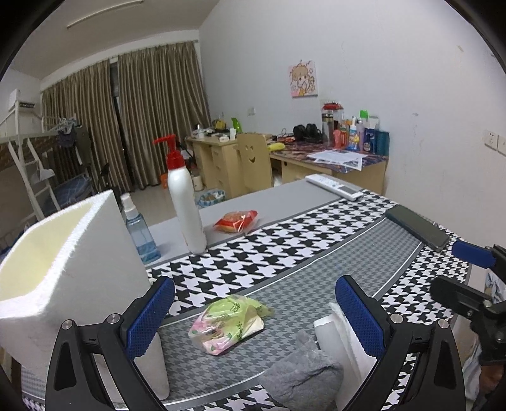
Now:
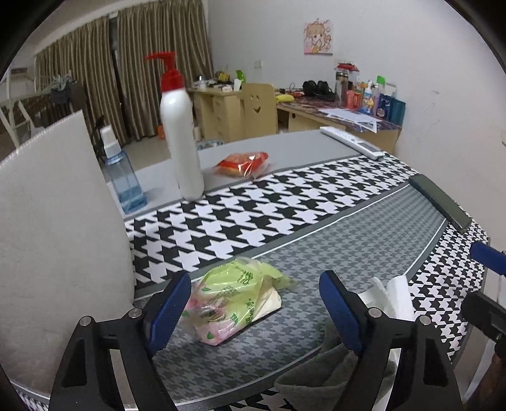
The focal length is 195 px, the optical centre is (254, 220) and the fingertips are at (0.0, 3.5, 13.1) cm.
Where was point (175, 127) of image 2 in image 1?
[180, 199]
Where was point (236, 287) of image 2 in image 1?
[229, 313]
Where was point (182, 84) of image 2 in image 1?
[183, 161]
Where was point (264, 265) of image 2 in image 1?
[250, 299]
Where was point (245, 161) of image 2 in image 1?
[238, 219]
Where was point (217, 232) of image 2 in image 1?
[218, 278]
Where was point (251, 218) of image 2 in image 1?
[244, 266]
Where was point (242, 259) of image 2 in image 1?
[234, 295]
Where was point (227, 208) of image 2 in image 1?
[225, 259]
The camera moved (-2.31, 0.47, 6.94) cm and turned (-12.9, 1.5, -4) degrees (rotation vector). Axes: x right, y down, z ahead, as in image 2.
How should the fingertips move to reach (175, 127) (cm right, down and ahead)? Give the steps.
Same point in image 1: (180, 199)
Lens distortion: too large to triangulate
Depth: about 18.6 cm
Right of the camera: about -8.7 cm
Down from the camera: about -10.3 cm
Offset = (right, down, depth) - fingertips = (-8.7, -10.3, 18.6) - (0.0, 3.5, 13.1) = (-8.7, -13.8, 5.5) cm
Is that point where the fingertips would close? no
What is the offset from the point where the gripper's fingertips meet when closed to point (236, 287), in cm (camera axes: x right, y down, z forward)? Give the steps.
Same point in image 1: (229, 313)
Lens distortion: too large to triangulate
Depth: about 12.9 cm
Right of the camera: about -1.2 cm
Down from the camera: about 4.6 cm
Offset = (right, down, depth) - fingertips = (-1.2, 4.6, 12.9) - (0.0, 3.5, 13.1) = (-1.2, 1.1, -0.2) cm
Is that point where the fingertips would close? maybe
